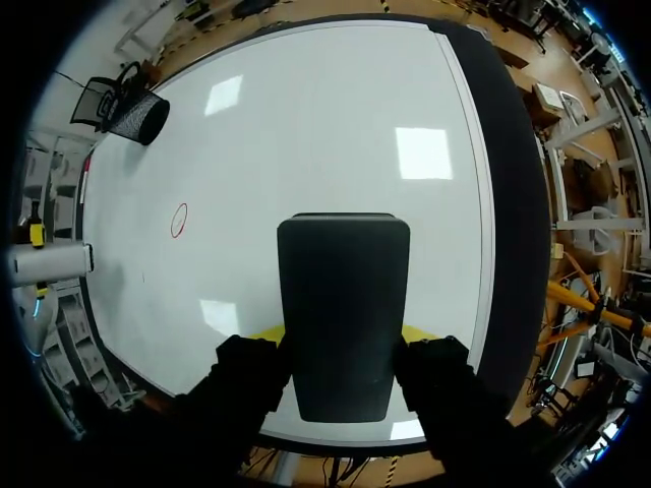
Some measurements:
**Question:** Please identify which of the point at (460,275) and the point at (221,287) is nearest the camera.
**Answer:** the point at (460,275)

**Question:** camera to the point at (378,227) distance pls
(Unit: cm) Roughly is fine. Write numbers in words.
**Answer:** eight centimetres

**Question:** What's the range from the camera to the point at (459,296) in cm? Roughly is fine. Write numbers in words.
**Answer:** eighteen centimetres

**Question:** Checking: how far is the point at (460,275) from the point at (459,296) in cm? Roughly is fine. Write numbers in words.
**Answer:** two centimetres

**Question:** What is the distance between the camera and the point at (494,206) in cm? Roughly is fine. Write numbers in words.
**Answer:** seventeen centimetres

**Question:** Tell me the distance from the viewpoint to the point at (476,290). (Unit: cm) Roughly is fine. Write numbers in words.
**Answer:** seventeen centimetres

